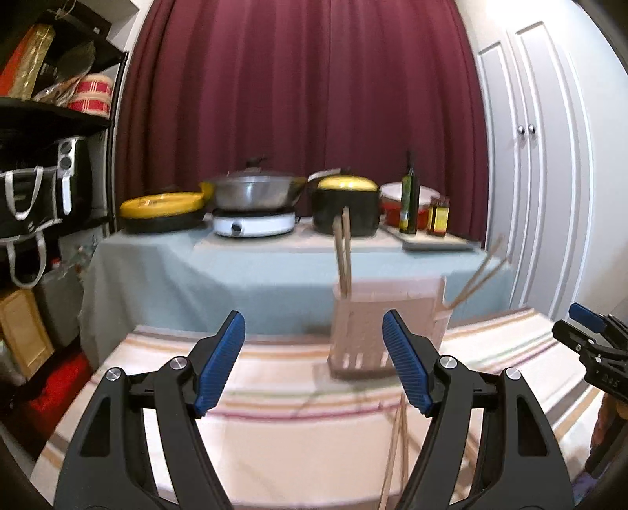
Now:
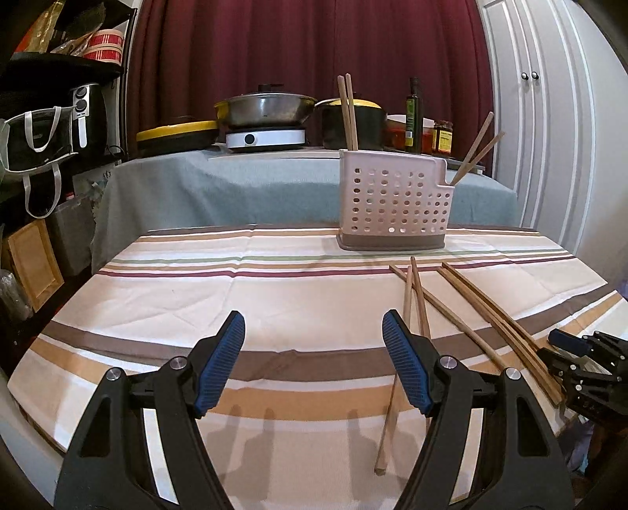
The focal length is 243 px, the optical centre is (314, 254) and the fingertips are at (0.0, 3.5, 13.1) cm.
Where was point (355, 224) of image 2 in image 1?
[346, 361]
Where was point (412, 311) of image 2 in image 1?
[396, 462]
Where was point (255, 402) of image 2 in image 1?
out of view
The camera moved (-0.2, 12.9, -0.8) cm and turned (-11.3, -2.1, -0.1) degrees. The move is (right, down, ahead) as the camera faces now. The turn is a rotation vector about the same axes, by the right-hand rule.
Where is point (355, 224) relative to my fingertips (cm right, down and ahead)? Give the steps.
In image 1: (346, 361)
Lens distortion: too large to triangulate
Estimated depth ≈ 34.7 cm
Right of the camera = (x - centre x) · depth / focal length = (355 - 314) · 34.7 / 243 = 5.9 cm
Down from the camera = (y - centre y) · depth / focal length = (224 - 254) · 34.7 / 243 = -4.3 cm
Offset = (right, down, depth) - fingertips = (5.9, -4.3, 34.7) - (0.0, 3.5, 13.1) = (5.9, -7.8, 21.6) cm
Between the fingers? no
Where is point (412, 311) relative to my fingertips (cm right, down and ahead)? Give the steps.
In image 1: (396, 462)
Lens distortion: too large to triangulate
Estimated depth ≈ 23.0 cm
Right of the camera ≈ 10.1 cm
Down from the camera ≈ 5.9 cm
Offset = (right, down, depth) - fingertips = (10.1, 5.9, 23.0) - (0.0, 3.5, 13.1) = (10.1, 2.4, 9.9) cm
Between the fingers? no
